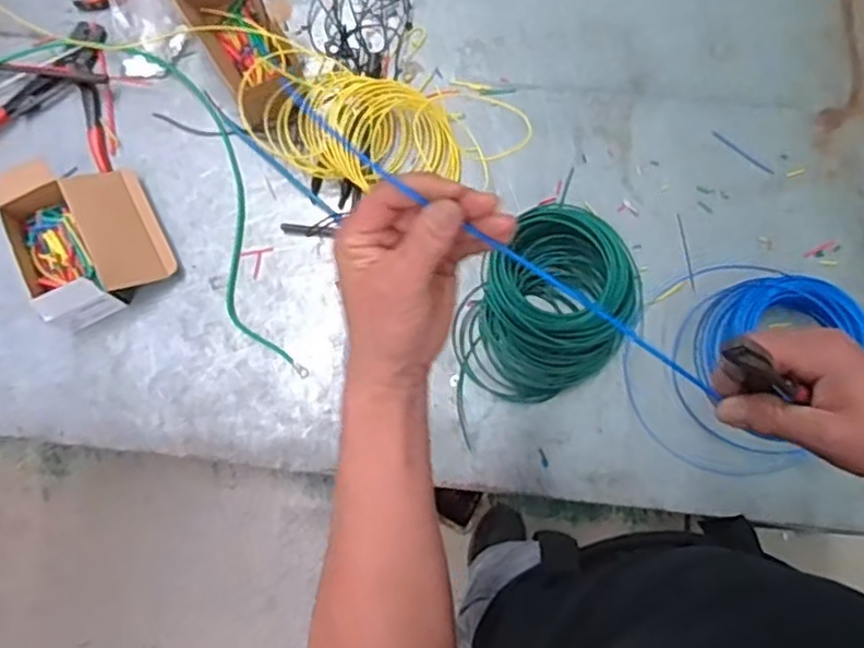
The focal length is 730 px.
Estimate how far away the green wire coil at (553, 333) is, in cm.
96.5
